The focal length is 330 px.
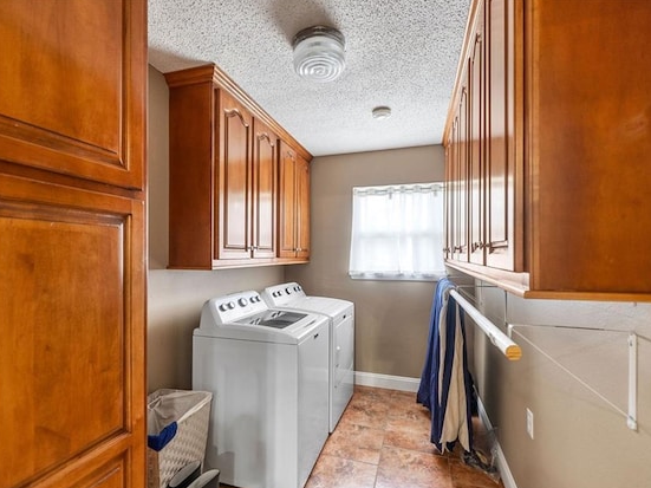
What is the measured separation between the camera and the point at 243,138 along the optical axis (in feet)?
7.02

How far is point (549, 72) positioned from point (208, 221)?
1.61m

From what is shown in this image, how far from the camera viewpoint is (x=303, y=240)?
3270 millimetres

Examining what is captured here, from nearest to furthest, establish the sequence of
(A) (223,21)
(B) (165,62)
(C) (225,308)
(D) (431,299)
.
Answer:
(A) (223,21)
(B) (165,62)
(C) (225,308)
(D) (431,299)

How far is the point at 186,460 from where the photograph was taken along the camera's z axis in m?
1.63

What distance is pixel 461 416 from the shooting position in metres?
2.20

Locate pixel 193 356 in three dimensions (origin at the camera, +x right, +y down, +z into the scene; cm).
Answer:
(-82, 69, 198)

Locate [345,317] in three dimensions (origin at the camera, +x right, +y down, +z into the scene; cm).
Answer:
(17, 64, 286)

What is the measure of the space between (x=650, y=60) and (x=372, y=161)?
268 cm

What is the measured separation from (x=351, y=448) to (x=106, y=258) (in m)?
2.17

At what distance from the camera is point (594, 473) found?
1.09 m

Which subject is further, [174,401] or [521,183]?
[174,401]

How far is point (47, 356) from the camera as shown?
680mm

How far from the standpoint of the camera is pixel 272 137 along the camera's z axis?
2550 mm

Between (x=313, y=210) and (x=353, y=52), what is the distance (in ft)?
6.56

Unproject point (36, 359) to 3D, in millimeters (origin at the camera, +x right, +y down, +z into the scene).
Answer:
(-602, 241, 657)

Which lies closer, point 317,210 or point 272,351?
point 272,351

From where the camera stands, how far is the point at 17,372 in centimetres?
62

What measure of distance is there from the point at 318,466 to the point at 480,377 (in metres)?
1.61

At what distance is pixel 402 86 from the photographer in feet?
6.62

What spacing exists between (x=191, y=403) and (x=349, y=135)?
7.67ft

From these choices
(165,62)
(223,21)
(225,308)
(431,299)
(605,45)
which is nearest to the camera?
(605,45)

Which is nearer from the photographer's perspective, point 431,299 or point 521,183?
point 521,183
